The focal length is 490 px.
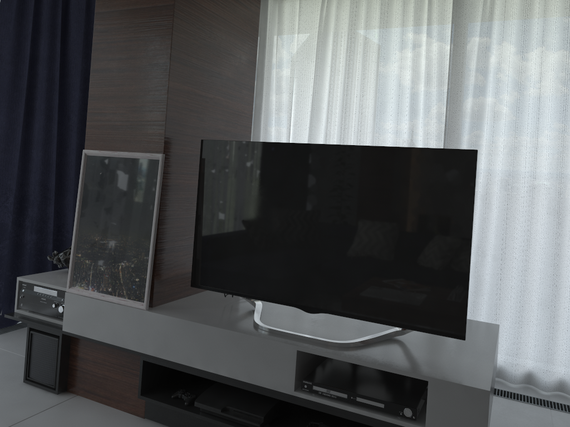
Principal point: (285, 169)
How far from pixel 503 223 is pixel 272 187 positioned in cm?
159

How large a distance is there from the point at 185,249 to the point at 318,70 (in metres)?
1.70

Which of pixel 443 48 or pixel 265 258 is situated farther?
pixel 443 48

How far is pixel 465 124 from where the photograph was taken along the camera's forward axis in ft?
10.3

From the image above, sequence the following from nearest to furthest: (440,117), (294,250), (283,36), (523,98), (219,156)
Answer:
1. (294,250)
2. (219,156)
3. (523,98)
4. (440,117)
5. (283,36)

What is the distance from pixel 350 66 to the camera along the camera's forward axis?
11.2 ft

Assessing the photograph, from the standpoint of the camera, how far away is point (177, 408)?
6.84 feet

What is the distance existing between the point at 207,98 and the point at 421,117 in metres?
1.50

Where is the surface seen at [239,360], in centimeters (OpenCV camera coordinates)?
(-18, 76, 197)

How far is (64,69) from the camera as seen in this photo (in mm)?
3719

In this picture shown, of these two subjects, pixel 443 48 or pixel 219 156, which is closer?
pixel 219 156

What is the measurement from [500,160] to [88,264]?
7.97 feet

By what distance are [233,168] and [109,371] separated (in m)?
1.13

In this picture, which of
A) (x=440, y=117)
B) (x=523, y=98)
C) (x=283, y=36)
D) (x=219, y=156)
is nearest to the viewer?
(x=219, y=156)

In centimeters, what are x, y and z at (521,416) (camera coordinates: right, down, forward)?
(121, 126, 252)

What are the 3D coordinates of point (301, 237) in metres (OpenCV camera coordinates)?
(0.07, 0.29, 2.10)

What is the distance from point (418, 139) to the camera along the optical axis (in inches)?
128

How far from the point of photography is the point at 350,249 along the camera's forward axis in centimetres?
200

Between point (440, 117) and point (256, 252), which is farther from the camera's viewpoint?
point (440, 117)

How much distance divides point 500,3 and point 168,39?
2.08 meters

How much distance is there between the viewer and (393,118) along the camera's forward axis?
3345 mm

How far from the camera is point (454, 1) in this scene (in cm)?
315

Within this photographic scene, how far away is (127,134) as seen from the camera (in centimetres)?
234
